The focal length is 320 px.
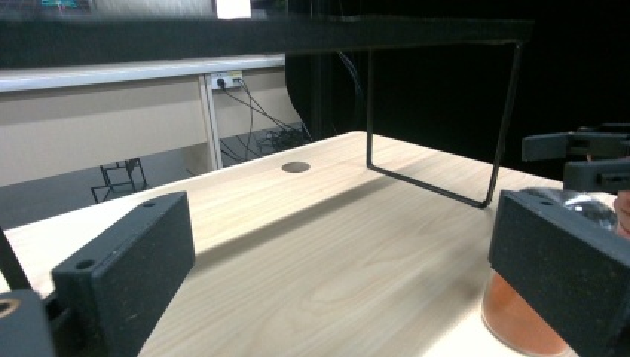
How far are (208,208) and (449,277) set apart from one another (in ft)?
0.99

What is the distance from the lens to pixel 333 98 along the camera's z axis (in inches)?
64.54

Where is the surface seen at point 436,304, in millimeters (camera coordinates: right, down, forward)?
(101, 104, 267)

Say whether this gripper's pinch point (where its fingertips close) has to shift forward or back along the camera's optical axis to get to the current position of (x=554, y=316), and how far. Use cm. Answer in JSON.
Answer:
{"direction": "back", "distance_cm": 3.0}

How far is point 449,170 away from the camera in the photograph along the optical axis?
1.730ft

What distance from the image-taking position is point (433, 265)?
0.31 meters

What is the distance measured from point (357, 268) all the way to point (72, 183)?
206.6 cm

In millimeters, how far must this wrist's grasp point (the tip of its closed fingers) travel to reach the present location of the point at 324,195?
341

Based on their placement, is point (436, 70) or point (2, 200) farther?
point (2, 200)

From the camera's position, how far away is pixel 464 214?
1.304ft

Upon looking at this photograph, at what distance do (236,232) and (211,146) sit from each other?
141.6cm

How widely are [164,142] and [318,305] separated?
149.9cm

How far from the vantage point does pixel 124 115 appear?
55.05 inches

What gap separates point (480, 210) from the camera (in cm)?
40.6

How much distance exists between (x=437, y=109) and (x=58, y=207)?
6.456ft

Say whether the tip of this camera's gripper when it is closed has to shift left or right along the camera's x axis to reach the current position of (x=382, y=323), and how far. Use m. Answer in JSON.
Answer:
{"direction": "right", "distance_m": 0.043}

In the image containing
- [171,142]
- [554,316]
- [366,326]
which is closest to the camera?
[554,316]

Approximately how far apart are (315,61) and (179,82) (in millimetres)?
649

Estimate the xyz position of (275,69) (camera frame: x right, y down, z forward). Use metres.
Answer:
(-0.222, -0.616, 1.811)

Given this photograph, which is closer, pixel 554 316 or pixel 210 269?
pixel 554 316

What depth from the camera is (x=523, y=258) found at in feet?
0.31

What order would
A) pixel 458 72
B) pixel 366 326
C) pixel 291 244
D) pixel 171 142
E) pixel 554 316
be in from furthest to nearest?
pixel 171 142, pixel 458 72, pixel 291 244, pixel 366 326, pixel 554 316

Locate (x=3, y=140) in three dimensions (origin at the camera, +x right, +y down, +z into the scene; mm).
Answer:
(-1135, -140, 1169)

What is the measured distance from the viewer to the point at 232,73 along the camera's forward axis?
1642 millimetres

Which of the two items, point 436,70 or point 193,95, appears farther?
point 193,95

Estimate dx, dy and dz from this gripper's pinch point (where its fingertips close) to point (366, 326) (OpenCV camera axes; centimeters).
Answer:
(3.0, 10.7, 13.6)

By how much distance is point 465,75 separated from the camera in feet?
3.38
